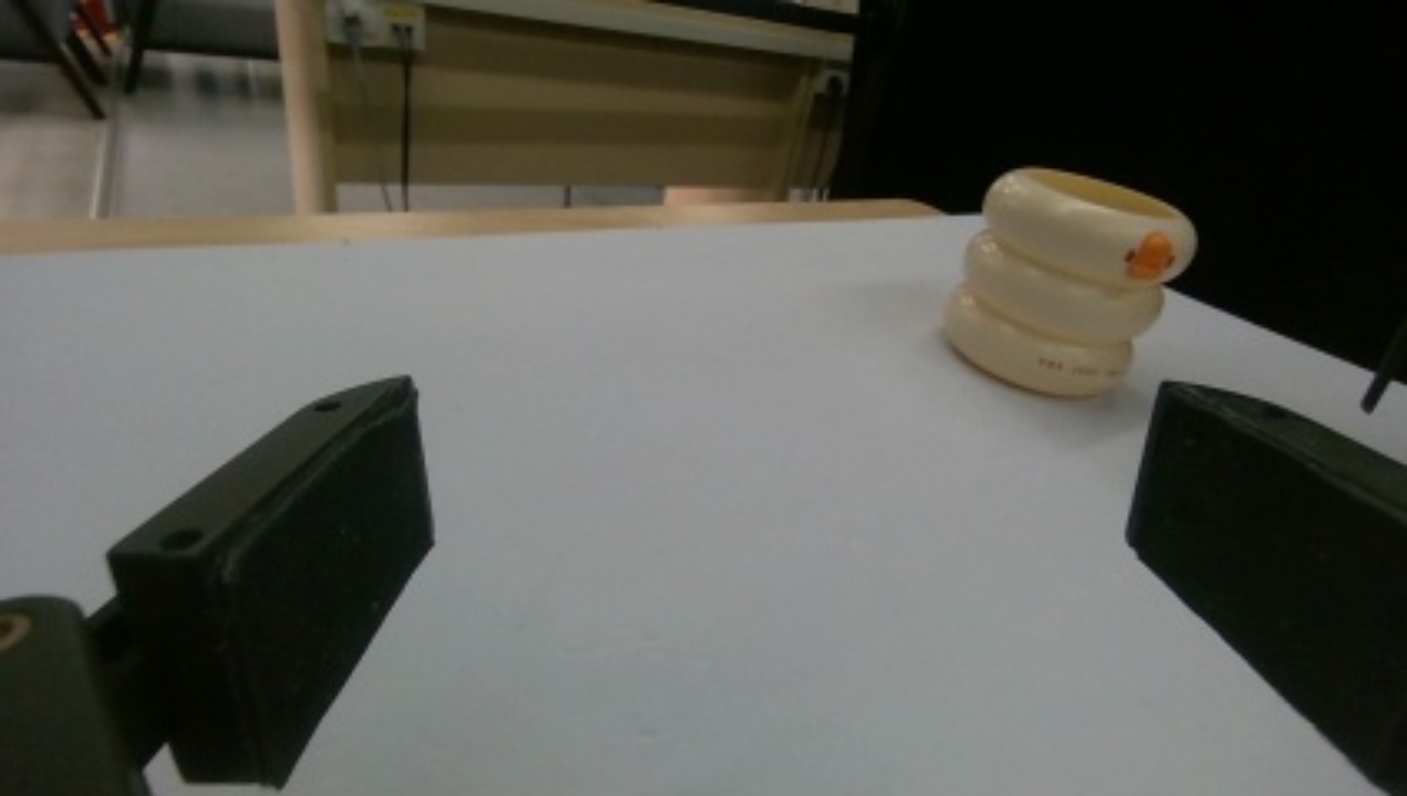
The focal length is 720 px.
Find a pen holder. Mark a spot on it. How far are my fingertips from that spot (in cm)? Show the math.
Where the fingertips would meet: pixel (768, 411), depth ≈ 11.2 cm
Pen holder: pixel (1083, 243), depth ≈ 34.0 cm
Forward = object depth − fingertip depth = 34.0 − 11.2 = 22.8 cm
Right of the fingertips ≈ 17.0 cm
Down from the fingertips ≈ -7.5 cm
Total distance = √(forward² + right² + down²) = √(22.8² + 17.0² + (-7.5)²) = 29.4 cm
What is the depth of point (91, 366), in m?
0.26
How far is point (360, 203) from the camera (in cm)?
152.4
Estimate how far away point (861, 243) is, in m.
0.56
